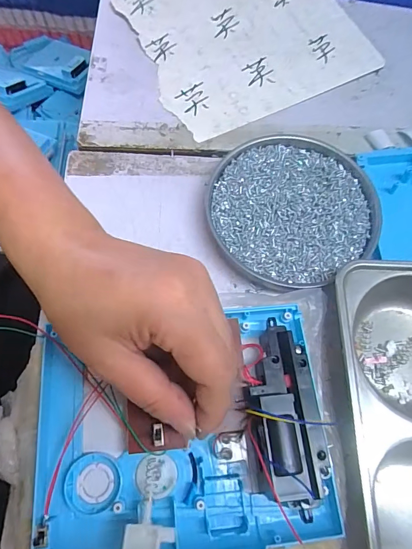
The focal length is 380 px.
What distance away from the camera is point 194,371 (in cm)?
17.0

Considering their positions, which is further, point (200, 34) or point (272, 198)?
point (200, 34)

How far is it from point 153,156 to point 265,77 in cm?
13.9

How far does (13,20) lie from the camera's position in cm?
107.7

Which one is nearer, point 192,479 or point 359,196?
point 192,479

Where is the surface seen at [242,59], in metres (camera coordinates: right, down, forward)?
(0.037, -0.216, 0.378)

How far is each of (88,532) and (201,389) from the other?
4.37 inches

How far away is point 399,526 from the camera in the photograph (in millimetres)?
238

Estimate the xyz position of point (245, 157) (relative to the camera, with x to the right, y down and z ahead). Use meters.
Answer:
(0.034, -0.099, 0.321)

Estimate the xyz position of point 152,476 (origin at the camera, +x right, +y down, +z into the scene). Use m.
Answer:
(-0.031, 0.116, 0.218)

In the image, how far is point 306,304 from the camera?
0.848 feet

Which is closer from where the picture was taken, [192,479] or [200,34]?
[192,479]

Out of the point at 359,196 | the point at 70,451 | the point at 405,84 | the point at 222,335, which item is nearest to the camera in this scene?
the point at 222,335

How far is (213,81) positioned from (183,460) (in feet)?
1.090

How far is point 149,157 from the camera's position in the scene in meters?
0.342

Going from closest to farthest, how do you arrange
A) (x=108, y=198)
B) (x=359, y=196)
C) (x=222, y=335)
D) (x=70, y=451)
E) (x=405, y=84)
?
(x=222, y=335)
(x=70, y=451)
(x=359, y=196)
(x=108, y=198)
(x=405, y=84)

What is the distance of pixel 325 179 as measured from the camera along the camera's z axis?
1.051 ft

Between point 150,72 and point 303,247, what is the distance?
23.5 centimetres

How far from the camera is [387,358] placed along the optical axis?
0.275 meters

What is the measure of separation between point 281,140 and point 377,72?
5.83 inches

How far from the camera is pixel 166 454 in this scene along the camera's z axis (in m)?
0.222

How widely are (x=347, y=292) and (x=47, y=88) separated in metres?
0.875

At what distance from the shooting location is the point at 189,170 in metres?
0.340
